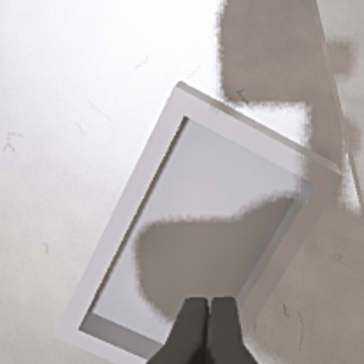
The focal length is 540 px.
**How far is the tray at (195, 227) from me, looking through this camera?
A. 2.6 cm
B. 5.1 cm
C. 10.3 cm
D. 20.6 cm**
D. 20.6 cm

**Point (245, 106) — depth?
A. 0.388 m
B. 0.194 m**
B. 0.194 m

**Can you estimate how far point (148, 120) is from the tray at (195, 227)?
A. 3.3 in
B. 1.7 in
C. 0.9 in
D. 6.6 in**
B. 1.7 in

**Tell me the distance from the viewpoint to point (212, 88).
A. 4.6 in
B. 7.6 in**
B. 7.6 in

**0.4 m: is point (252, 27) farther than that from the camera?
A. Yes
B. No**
B. No

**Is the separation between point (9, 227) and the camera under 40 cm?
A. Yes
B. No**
A. Yes

